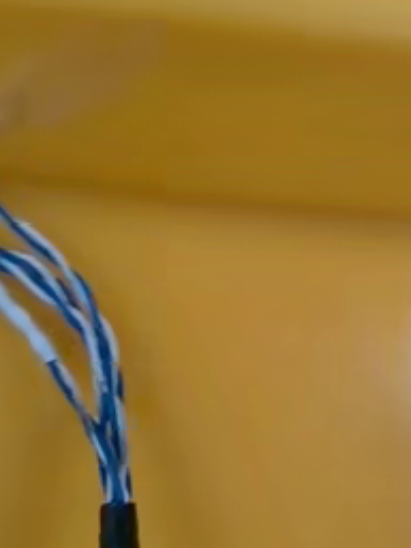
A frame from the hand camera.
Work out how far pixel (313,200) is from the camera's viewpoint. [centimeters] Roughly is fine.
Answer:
13 cm
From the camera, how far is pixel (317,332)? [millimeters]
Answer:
140 mm
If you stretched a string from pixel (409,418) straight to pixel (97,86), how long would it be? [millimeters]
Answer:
80 mm
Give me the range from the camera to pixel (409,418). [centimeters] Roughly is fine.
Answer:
14 cm
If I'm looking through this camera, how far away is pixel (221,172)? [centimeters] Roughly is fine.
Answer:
12 cm
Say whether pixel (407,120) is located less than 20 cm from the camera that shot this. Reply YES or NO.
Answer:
YES
